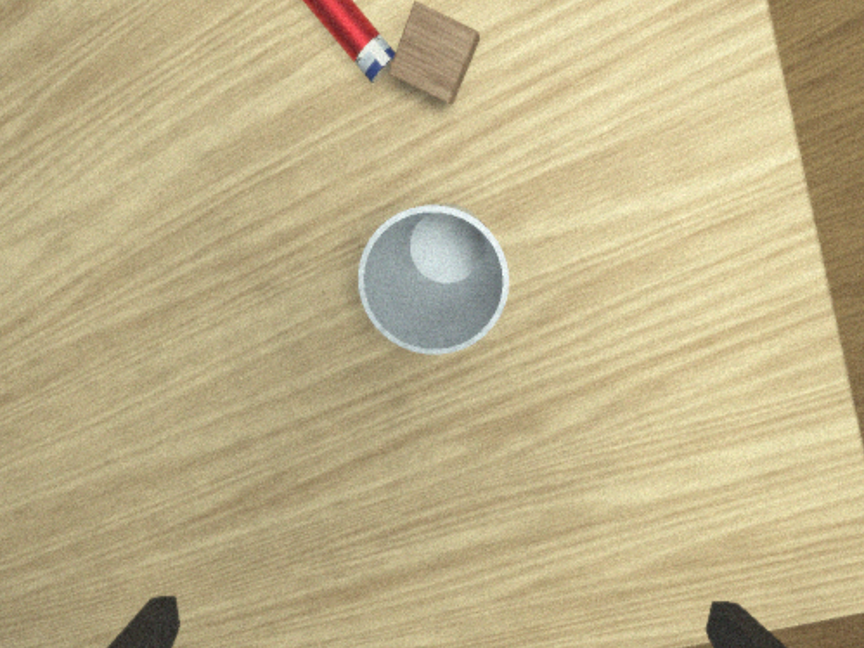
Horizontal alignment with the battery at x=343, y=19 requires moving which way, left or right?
left

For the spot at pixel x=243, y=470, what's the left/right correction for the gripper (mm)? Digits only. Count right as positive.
-143

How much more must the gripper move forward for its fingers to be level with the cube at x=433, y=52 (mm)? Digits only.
262

